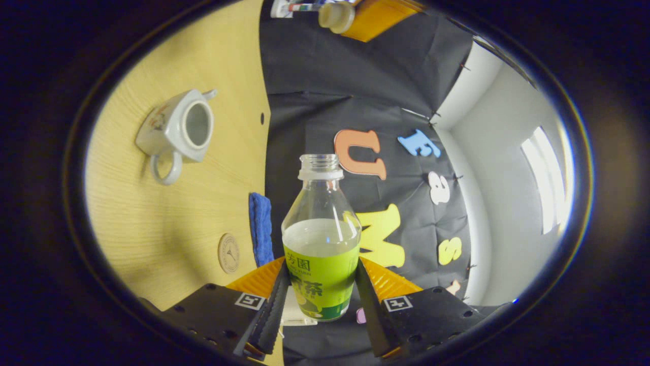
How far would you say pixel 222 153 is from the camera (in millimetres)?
303

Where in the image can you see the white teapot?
(177, 131)

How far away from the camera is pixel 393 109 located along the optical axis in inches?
45.36

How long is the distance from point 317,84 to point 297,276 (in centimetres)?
117.3

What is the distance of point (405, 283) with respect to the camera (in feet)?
0.277

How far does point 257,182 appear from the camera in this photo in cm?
56.2

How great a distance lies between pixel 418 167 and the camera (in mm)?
955

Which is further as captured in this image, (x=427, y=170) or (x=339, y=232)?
(x=427, y=170)

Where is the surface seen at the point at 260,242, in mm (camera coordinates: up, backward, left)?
(-176, -403, 186)

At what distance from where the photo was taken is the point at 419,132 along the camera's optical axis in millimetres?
1132

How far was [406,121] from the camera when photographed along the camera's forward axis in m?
1.140

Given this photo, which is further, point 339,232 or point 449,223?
point 449,223

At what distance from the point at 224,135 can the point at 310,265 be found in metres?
0.365

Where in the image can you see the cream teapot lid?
(336, 16)

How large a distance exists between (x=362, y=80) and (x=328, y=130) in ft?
1.847

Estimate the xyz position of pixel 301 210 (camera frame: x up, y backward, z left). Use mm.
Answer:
(-20, -117, 19)

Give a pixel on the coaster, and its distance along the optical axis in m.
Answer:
(229,253), 0.261 m

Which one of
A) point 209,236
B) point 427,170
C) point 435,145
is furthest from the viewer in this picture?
point 435,145

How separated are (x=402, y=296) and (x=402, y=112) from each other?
1519 mm

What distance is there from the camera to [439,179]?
97.4 centimetres
